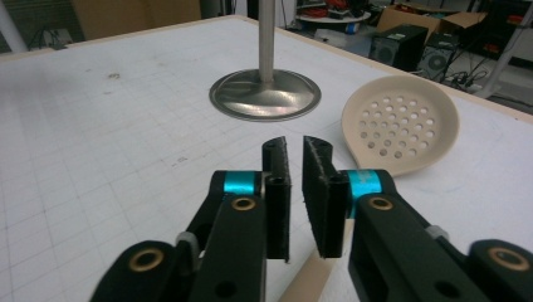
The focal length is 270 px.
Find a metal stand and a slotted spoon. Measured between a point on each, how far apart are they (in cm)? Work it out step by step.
Metal stand: at (265, 93), depth ≈ 34.8 cm
Slotted spoon: at (402, 123), depth ≈ 25.8 cm
Difference across the image ≈ 13.8 cm
Depth difference = 34.8 - 25.8 = 9.0 cm
Distance = √(difference across the image² + depth difference²) = √(13.8² + 9.0²) = 16.5 cm
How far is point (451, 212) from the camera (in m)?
0.215
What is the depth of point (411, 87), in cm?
26.6
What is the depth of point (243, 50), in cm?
49.5
